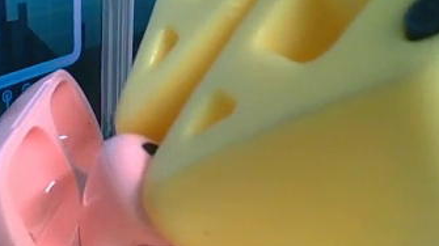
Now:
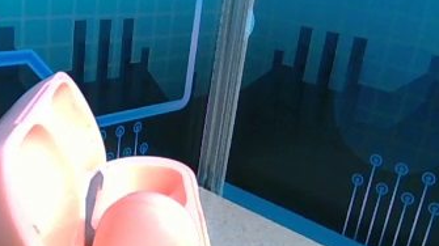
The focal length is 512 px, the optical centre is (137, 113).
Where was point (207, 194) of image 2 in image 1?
hidden
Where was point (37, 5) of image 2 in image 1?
out of view
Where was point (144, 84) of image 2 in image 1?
[27, 42]
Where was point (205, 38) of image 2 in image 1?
out of view
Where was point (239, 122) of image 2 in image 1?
hidden
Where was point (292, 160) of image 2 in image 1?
hidden
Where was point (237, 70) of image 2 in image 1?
[128, 16]
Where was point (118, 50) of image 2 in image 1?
out of view
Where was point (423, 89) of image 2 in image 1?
hidden
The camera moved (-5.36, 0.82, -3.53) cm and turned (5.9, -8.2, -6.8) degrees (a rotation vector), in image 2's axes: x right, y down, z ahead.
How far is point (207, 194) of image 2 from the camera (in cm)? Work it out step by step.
Match in image 1: hidden, so can't triangulate
Estimated depth ≈ 87.9 cm
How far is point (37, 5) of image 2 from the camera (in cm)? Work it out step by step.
Match in image 1: out of view, so can't triangulate
Estimated depth ≈ 61.2 cm
